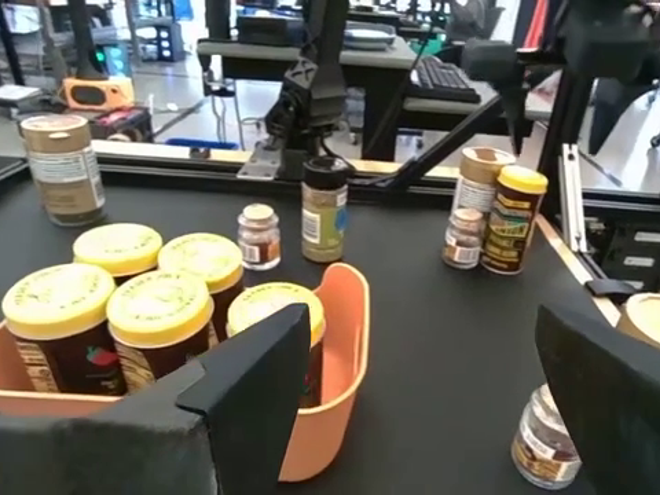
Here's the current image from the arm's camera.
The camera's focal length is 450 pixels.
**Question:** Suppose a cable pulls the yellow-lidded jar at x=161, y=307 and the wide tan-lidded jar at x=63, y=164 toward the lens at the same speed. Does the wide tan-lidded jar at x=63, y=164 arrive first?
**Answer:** No.

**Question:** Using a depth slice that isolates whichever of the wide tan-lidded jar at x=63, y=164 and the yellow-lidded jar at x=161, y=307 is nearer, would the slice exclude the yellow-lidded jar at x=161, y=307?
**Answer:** No.

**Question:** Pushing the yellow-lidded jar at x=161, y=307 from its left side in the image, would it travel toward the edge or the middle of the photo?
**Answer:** The middle.

